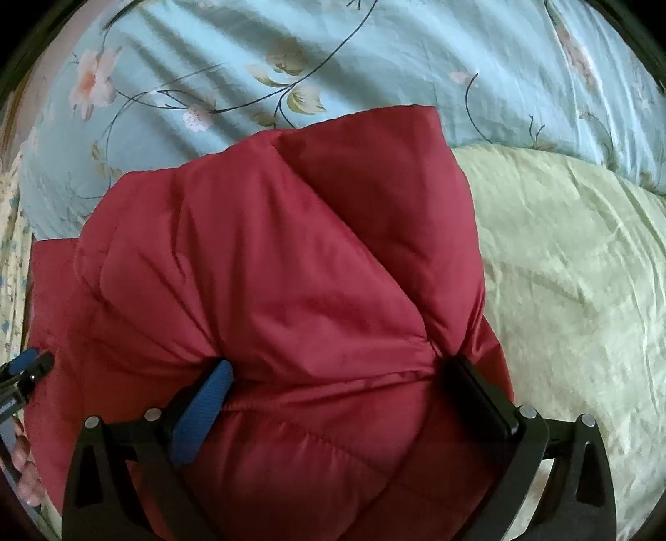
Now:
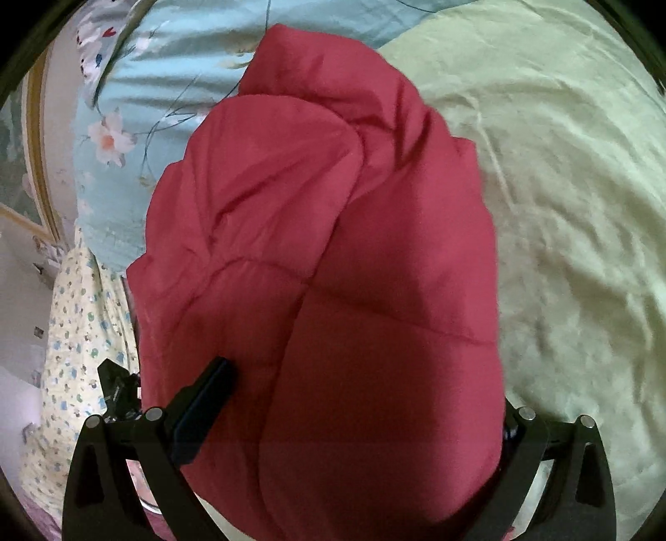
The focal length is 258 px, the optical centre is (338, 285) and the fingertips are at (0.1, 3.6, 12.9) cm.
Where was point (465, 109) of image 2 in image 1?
[489, 280]
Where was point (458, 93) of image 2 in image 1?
[491, 260]
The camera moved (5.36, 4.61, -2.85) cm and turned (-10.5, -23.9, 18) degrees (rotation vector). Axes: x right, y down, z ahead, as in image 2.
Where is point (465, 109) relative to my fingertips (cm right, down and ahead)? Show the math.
Same point in image 1: (489, 280)
Lens distortion: large, but it has little effect on this depth
Without the rotation = (489, 280) rotated by (10.5, 23.9, -18) degrees = (684, 122)
Shift in x = 684 − 465 = 219 px
Pixels from centre = 684 − 338 = 346 px
Depth = (focal length × move right − pixels from centre × move ahead) / shift = (258 × 5.36 − 346 × (-2.85)) / 219 = (1382.88 − (-986.1)) / 219 = 2368.98 / 219 = 10.8 cm
Right of the camera ≈ 7.3 cm
Down from the camera ≈ -10.1 cm
From the fingertips = (right, down, depth) − fingertips = (7.3, -10.1, 10.8) − (0.1, 3.6, 12.9) = (7.2, -13.7, -2.1) cm
Would closing now pinch that exact spot? no
